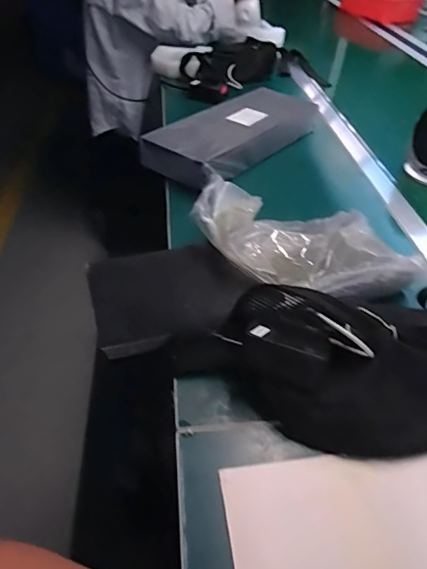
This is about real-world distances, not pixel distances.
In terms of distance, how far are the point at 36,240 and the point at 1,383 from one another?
0.563 m

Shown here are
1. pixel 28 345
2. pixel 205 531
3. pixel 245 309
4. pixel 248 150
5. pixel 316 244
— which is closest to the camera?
pixel 205 531

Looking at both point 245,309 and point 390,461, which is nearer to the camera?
point 390,461

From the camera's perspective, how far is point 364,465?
0.368 metres

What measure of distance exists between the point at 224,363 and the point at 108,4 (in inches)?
50.02

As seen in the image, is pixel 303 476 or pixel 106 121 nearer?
pixel 303 476

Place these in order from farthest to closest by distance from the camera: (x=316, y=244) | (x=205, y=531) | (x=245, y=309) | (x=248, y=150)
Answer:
(x=248, y=150)
(x=316, y=244)
(x=245, y=309)
(x=205, y=531)

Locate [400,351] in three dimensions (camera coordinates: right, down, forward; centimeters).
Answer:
(16.7, 6.0, 38.7)

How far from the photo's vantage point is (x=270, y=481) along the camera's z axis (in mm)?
357

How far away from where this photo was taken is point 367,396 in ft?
1.233

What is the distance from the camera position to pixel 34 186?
168.3 cm

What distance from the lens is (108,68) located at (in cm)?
135.2

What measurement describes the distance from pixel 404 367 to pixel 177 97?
965 millimetres

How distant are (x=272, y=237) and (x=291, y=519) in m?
0.314

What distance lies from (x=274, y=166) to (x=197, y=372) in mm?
782

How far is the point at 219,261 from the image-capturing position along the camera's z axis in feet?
1.634

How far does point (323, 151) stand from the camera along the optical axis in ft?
3.198

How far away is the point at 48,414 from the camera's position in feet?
4.323

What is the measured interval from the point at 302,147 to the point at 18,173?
4.000 feet

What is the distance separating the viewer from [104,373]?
129.3 centimetres

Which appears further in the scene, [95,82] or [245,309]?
[95,82]

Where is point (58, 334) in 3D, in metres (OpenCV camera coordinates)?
(-0.487, 0.157, 1.355)

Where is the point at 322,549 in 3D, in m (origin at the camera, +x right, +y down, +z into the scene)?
(0.084, 0.204, 0.331)
